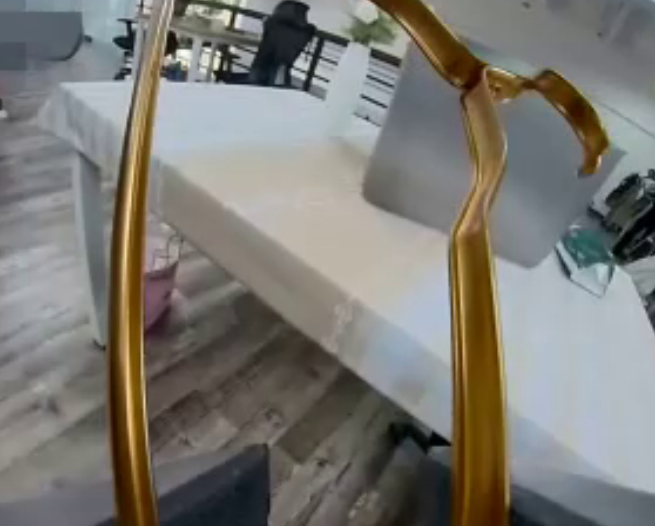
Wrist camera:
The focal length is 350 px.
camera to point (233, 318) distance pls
138.1 cm.
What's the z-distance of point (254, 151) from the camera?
60.8 cm.
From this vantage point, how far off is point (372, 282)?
39.0 cm.
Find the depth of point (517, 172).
47.9 cm.
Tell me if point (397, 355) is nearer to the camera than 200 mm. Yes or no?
No.
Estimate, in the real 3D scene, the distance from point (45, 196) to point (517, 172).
218.5 cm.
